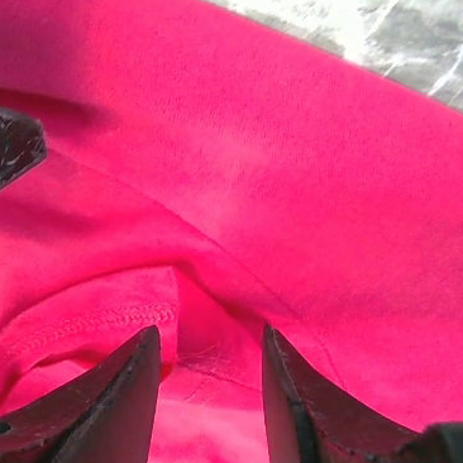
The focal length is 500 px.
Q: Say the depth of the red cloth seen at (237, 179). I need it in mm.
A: 156 mm
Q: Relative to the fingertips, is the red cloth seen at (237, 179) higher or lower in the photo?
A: higher
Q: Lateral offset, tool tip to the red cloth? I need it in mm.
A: right by 8 mm
